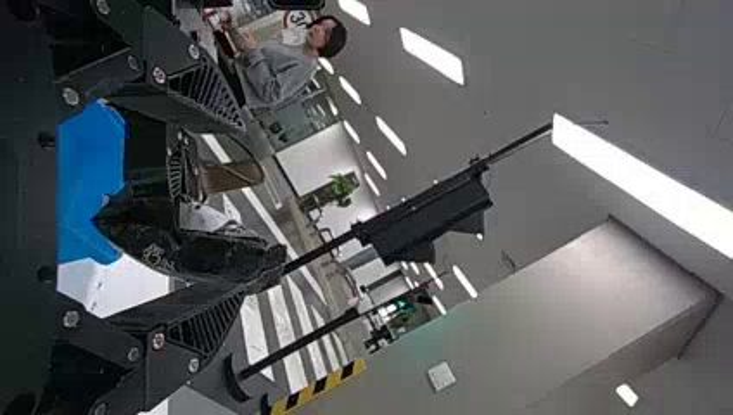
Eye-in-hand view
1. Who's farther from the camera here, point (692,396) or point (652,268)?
point (692,396)
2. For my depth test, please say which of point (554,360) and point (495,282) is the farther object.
point (495,282)
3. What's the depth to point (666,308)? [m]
2.02
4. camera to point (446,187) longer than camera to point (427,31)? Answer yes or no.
no
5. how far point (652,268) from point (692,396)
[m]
1.20
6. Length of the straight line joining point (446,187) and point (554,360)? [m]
1.09
